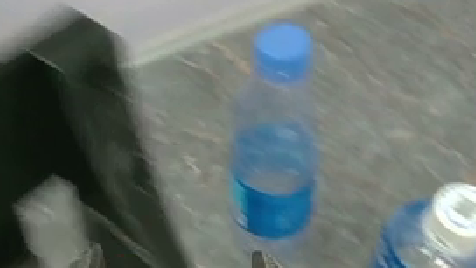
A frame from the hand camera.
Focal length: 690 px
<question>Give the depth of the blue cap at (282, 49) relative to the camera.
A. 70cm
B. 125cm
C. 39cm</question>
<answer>C</answer>
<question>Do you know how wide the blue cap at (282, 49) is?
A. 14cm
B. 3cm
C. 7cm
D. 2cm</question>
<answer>B</answer>
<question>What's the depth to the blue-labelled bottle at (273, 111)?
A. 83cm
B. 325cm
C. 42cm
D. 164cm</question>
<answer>C</answer>
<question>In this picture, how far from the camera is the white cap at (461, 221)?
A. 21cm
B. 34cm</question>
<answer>B</answer>
